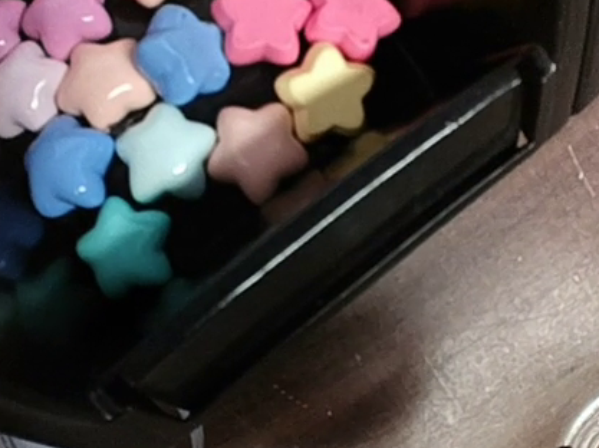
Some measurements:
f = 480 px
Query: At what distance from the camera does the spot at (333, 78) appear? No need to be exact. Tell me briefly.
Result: The camera is separated from the spot at (333, 78) by 10cm.
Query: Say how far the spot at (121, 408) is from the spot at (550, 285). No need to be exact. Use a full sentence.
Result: The 3D distance between the spot at (121, 408) and the spot at (550, 285) comes to 12cm.
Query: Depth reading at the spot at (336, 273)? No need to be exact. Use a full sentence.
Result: As far as I can tell, the spot at (336, 273) is 9cm from the camera.
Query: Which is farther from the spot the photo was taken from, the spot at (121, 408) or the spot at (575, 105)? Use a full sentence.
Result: Seen from the camera, of the spot at (121, 408) and the spot at (575, 105) the further one is the spot at (575, 105).
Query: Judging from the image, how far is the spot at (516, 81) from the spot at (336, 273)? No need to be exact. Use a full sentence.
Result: The vector from the spot at (516, 81) to the spot at (336, 273) has a length of 5cm.
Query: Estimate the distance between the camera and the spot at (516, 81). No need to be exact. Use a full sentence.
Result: The camera sees the spot at (516, 81) at a depth of 8cm.
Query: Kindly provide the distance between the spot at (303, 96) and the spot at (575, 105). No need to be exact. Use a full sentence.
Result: Between the spot at (303, 96) and the spot at (575, 105), the distance is 6cm.
